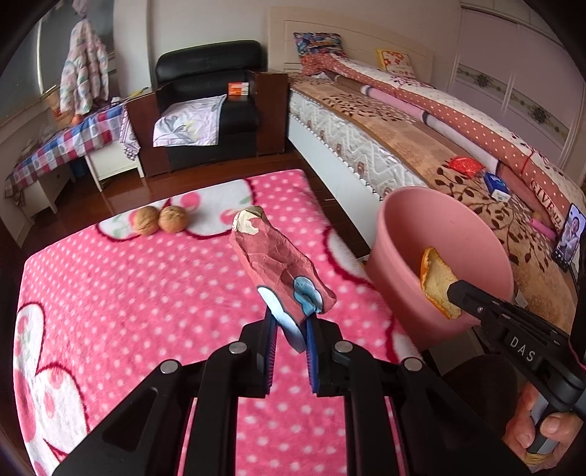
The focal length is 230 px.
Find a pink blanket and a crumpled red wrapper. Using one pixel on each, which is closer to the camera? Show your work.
Pink blanket: at (110, 293), depth ≈ 19.4 cm
Crumpled red wrapper: at (278, 264), depth ≈ 11.2 cm
Depths: 11.2 < 19.4
Closer: crumpled red wrapper
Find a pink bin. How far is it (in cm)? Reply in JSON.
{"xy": [396, 264], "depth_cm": 20.9}
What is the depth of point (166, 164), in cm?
116.9
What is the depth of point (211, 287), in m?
0.22
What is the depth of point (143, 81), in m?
1.09
